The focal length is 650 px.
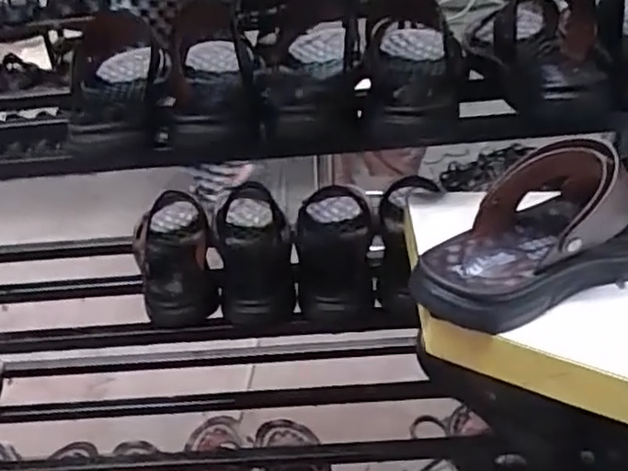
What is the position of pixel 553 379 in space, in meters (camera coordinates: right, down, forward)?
(0.165, 0.099, 0.467)

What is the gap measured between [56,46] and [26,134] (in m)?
1.78

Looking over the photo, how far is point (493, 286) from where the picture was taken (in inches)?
19.07

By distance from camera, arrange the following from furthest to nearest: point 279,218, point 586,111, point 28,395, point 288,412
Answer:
point 288,412 > point 28,395 > point 279,218 > point 586,111

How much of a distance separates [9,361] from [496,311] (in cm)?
84.5

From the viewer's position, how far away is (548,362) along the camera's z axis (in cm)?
46.3

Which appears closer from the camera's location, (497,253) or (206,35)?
(497,253)

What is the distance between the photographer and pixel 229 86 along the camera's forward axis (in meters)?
0.71

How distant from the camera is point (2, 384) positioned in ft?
3.31

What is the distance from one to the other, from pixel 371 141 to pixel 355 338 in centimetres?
52.5

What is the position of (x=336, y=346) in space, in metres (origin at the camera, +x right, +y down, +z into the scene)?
(0.036, 0.178, 1.057)

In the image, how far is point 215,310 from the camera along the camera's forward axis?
0.78 metres

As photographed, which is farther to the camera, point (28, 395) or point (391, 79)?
point (28, 395)

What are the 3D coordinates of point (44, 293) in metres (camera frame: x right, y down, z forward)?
(-0.353, 0.077, 0.834)

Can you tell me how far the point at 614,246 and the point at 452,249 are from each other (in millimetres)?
120

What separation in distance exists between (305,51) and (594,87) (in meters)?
0.34

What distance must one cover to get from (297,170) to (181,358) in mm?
920

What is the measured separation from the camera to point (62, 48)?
2.25 meters

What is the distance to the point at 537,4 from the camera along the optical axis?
2.536 feet

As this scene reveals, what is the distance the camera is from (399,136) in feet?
1.99

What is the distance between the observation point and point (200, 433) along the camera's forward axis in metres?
1.15

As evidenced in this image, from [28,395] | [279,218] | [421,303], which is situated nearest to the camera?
[421,303]
